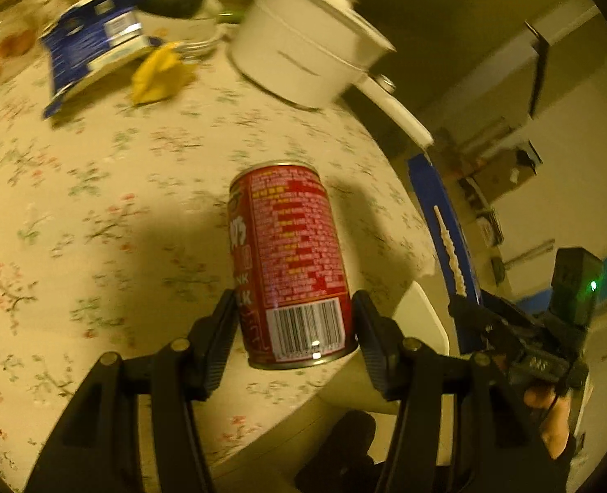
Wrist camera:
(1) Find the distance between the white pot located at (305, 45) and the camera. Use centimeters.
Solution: About 25.0 cm.
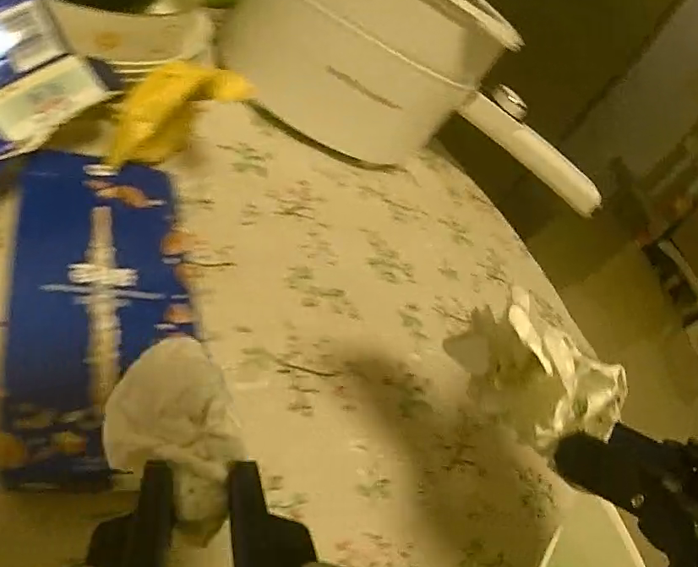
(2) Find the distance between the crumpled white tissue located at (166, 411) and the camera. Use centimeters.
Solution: About 12.1 cm.
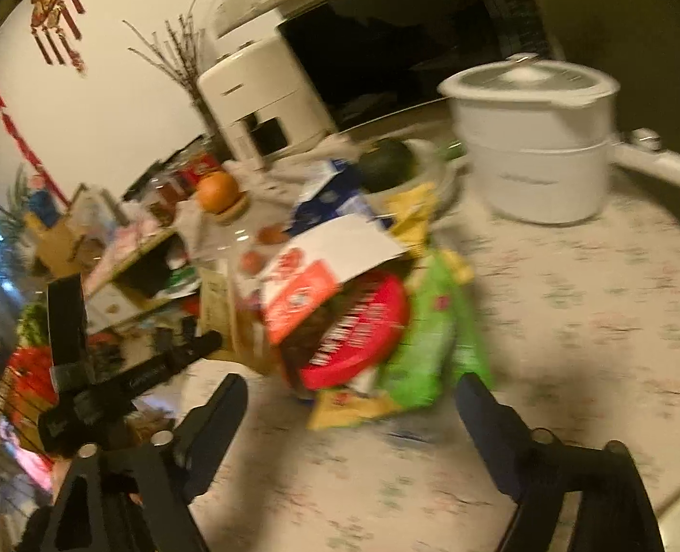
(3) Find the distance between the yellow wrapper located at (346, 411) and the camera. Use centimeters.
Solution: About 21.6 cm.
